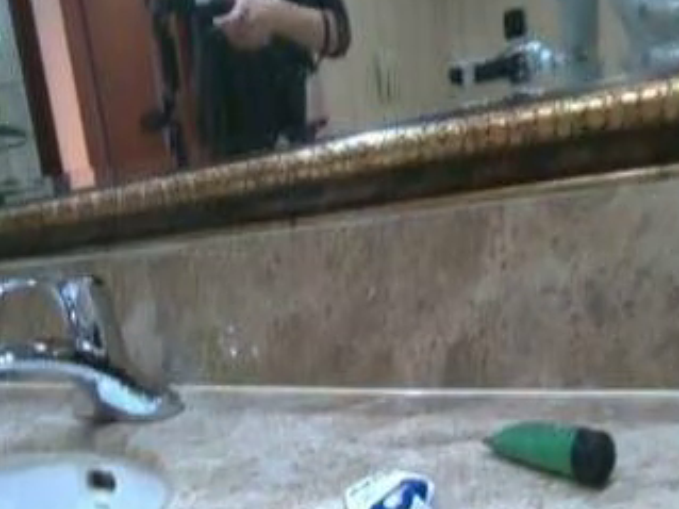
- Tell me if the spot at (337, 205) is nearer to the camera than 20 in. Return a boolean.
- False
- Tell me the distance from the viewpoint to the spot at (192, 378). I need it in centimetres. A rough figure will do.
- 81 cm
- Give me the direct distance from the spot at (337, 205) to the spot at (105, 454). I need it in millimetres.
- 288 mm
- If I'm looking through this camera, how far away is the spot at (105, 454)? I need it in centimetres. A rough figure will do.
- 70 cm
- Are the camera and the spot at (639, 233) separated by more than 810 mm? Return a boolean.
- False
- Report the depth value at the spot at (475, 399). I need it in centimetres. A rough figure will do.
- 58 cm
